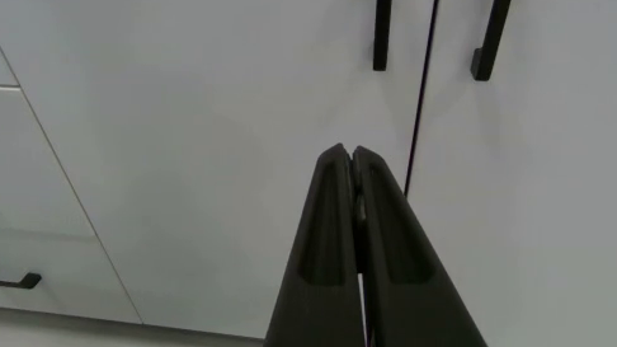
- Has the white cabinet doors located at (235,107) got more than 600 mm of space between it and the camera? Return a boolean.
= False
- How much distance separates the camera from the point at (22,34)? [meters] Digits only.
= 0.366
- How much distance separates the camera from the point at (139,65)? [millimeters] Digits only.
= 365
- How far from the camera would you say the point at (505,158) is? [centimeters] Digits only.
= 35.9
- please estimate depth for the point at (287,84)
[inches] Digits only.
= 13.9
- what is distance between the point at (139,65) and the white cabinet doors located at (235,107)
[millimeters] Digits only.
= 90
